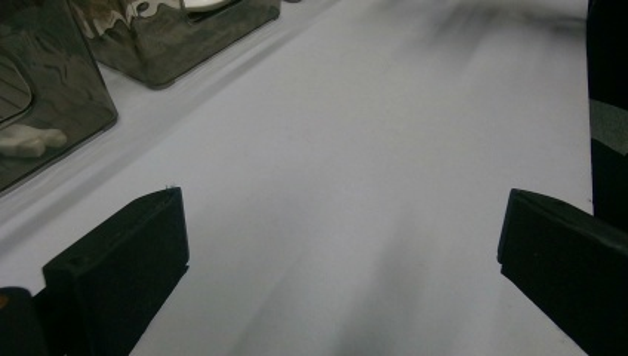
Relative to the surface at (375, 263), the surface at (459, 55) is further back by 130 millimeters.
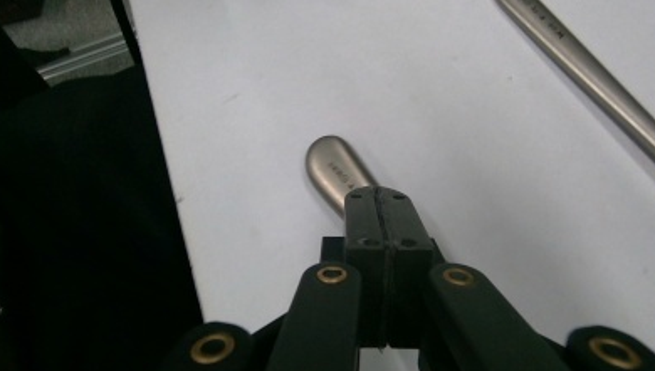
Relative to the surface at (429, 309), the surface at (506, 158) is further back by 56 millimeters.
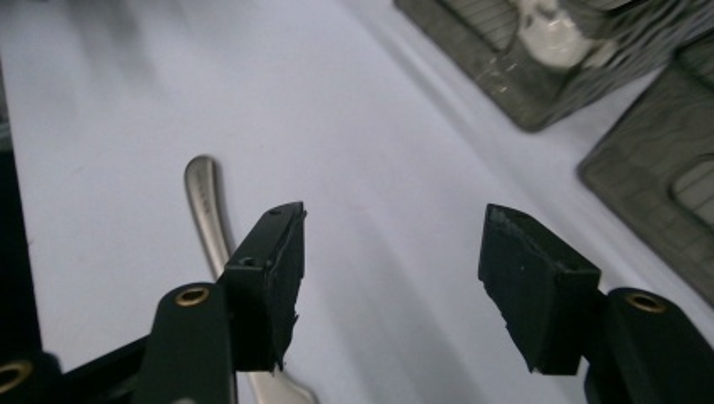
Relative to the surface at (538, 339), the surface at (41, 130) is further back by 154 millimeters.
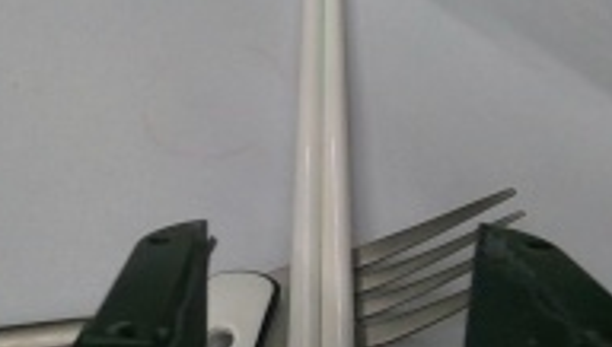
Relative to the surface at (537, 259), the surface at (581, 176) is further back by 76 millimeters.
